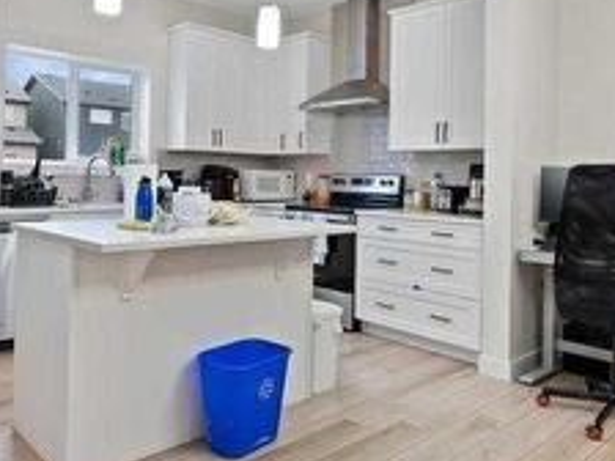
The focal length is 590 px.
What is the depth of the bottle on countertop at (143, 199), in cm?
239.2
